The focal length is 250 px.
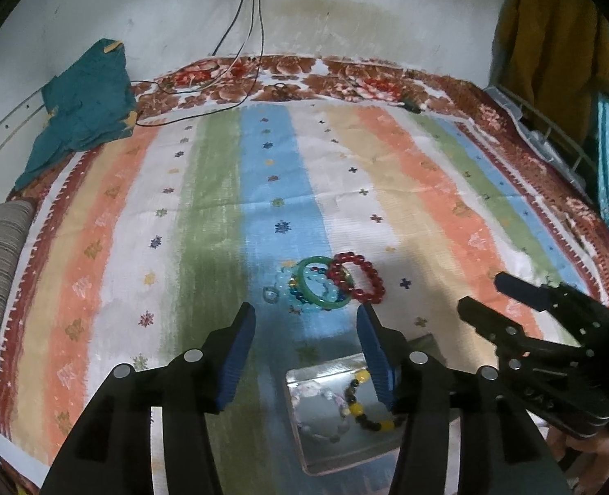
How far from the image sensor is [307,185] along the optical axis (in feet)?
1.342

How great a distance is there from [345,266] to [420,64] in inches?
42.54

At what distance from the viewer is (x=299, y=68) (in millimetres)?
735

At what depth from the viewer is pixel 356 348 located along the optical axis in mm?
258

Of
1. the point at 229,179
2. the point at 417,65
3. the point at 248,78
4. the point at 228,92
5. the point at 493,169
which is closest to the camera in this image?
the point at 229,179

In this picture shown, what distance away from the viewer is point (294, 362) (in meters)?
0.243

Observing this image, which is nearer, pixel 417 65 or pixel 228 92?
pixel 228 92

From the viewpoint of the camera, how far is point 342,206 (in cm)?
38.3

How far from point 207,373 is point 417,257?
12.90 inches

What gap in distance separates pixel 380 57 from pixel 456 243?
0.897 meters

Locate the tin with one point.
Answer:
[301, 435]

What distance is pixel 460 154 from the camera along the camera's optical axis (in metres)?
0.561

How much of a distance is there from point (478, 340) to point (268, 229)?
326 millimetres

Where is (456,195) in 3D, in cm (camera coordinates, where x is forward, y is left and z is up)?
(43.4, -30.7, 10.4)

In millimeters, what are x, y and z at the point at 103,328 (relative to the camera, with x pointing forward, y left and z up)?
(229, 252, -102)

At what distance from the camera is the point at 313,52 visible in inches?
29.85

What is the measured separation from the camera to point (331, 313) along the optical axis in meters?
0.282

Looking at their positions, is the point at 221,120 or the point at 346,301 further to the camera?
the point at 221,120
